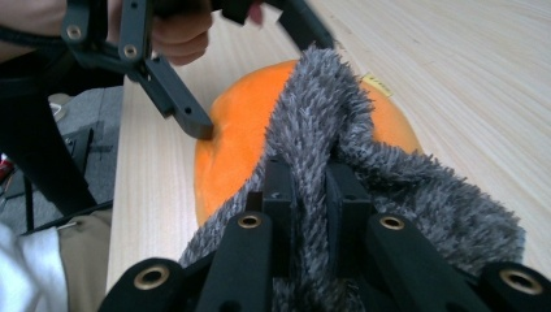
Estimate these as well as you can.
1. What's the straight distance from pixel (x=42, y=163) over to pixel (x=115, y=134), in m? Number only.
1.020
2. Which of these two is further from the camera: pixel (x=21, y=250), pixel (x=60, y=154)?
pixel (x=60, y=154)
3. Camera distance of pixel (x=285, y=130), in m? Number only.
0.091
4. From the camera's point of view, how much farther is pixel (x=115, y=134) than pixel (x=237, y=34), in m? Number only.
0.921
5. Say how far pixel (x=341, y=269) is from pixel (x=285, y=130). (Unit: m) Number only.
0.044
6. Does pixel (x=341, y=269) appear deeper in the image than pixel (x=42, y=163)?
Nope
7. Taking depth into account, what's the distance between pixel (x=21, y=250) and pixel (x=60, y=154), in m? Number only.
0.164
